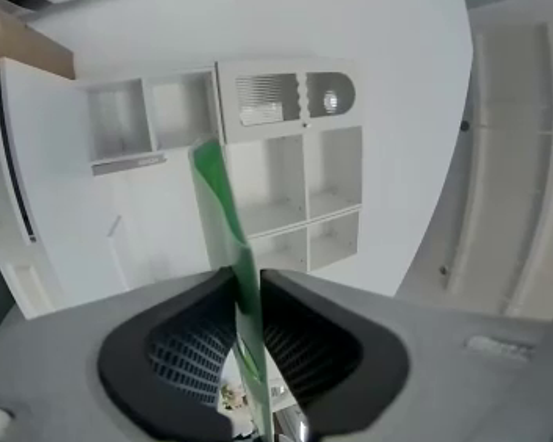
What's the depth of the spot at pixel (306, 18) in this frame in inches? Just the number.
36.0
Guess how far the spot at pixel (365, 202) is from the lens. Answer in inches. Just the number.
61.6
How much distance lies between the spot at pixel (353, 18) and the spot at pixel (365, 202), point to point in inches? Just the number.
46.0
Find the distance between the spot at pixel (190, 97) and the camera. Answer in inches. Just the number.
36.0
Estimate how far the spot at pixel (439, 254) lies from the spot at pixel (306, 18) in the physical scene. Answer in inches. Just the number.
186.6
Depth reading at the spot at pixel (439, 254) in inches? Just the number.
165.7
Which one is less deep in the scene, the spot at pixel (124, 273) or the spot at pixel (195, 44)?
spot at pixel (195, 44)
